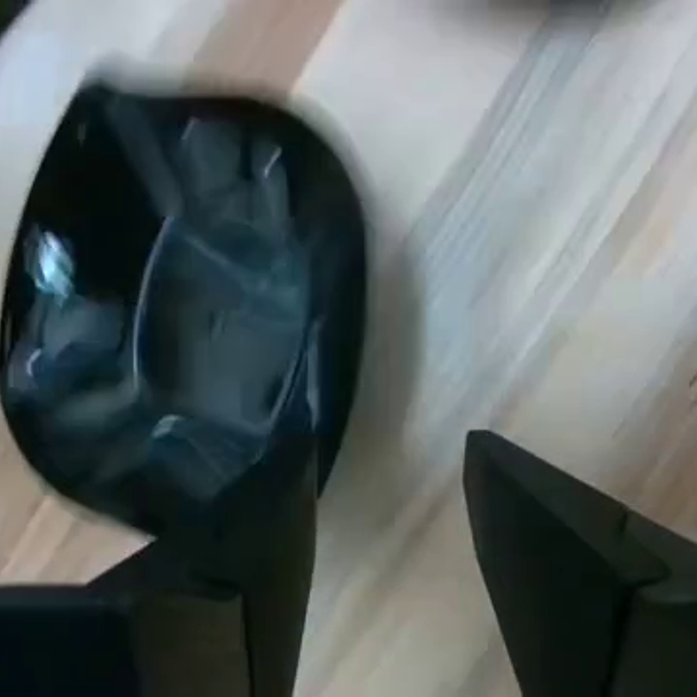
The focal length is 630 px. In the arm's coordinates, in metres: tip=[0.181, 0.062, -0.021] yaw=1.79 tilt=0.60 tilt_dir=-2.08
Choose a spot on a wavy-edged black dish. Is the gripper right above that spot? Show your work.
Wavy-edged black dish: pixel (181, 345)
Where the gripper would land: (449, 447)
Error right in the image: about -0.050 m
Error up in the image: about 0.022 m
Image right, in the arm's axes = (cos(yaw), sin(yaw)) = (cos(1.79), sin(1.79)) = (-0.217, 0.976)
Image up, in the arm's axes = (-sin(yaw), cos(yaw)) = (-0.976, -0.217)
Move = error right * image right + error up * image up = -0.050 * (-0.217, 0.976) + 0.022 * (-0.976, -0.217) = (-0.011, -0.054) m
Target = tip + move = (0.181, 0.062) + (-0.011, -0.054) = (0.170, 0.008) m
Length of the move = sqrt((-0.011)^2 + (-0.054)^2) = 0.055 m
Lined up (within 0.02 m)? 0.055 >= 0.02, so no
